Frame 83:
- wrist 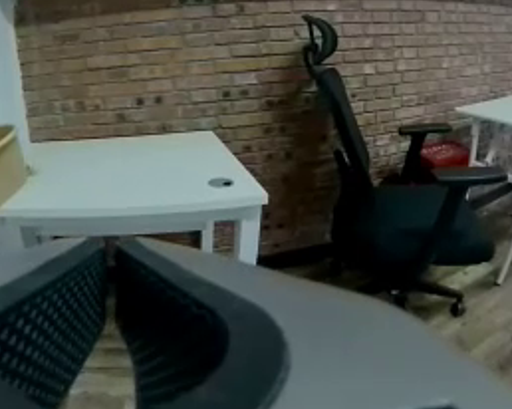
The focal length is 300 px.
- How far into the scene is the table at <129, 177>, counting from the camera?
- 80.9 cm
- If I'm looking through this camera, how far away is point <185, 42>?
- 107.0 cm
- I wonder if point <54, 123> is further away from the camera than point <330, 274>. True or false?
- false
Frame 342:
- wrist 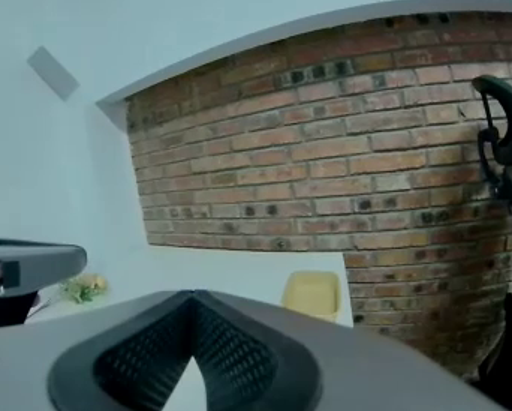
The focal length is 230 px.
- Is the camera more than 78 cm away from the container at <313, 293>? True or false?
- false
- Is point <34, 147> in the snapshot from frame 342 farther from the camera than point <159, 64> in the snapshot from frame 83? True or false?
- false
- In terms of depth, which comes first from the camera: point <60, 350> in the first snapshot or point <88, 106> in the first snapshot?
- point <60, 350> in the first snapshot
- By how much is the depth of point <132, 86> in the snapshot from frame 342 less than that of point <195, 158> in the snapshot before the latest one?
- 30.4 cm
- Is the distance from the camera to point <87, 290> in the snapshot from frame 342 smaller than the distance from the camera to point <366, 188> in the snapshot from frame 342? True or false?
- true
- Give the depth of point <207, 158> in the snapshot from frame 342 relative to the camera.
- 79.3 cm
